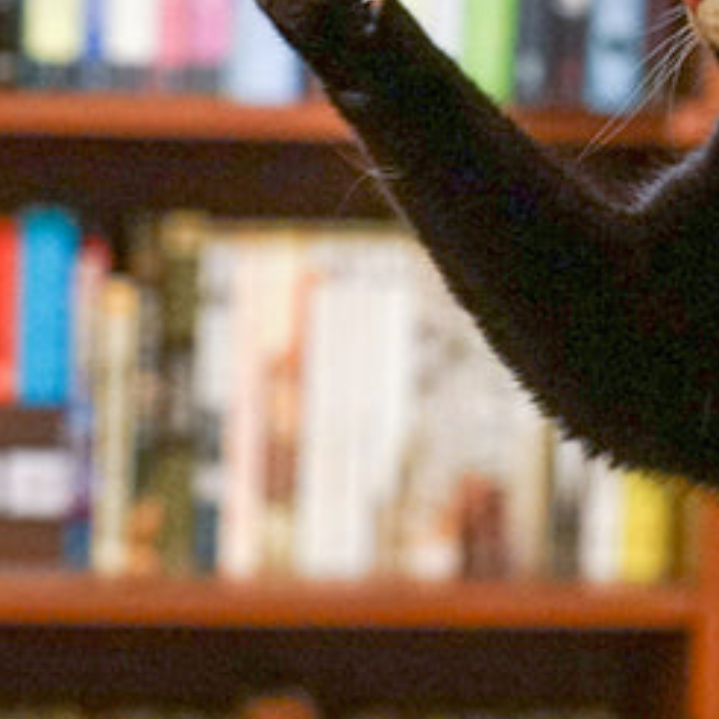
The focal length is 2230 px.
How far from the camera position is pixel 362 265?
167 centimetres

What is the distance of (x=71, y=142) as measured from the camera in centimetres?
184

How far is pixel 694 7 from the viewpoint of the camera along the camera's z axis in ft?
2.35

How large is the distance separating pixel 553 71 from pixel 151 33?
0.30m

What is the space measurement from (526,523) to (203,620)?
10.1 inches

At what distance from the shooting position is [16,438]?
5.42ft

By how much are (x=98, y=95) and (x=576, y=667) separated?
0.64 meters

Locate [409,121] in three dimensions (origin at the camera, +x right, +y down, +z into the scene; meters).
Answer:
(0.02, -0.08, 0.73)

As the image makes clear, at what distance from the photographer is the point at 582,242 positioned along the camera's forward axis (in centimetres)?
73

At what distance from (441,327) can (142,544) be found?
28cm

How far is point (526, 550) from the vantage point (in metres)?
1.69

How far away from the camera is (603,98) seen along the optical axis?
1649 mm

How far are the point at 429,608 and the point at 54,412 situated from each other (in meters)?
0.31

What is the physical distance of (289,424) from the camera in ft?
5.47

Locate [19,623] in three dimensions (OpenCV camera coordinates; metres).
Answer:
(-0.28, 0.22, 1.87)

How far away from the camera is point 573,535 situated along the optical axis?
5.52 feet

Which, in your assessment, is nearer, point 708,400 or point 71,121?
point 708,400

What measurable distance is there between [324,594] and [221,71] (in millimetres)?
394

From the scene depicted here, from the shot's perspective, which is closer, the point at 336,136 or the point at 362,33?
the point at 362,33

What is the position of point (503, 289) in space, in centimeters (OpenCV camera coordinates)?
(5, -2, 73)

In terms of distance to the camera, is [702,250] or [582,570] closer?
[702,250]
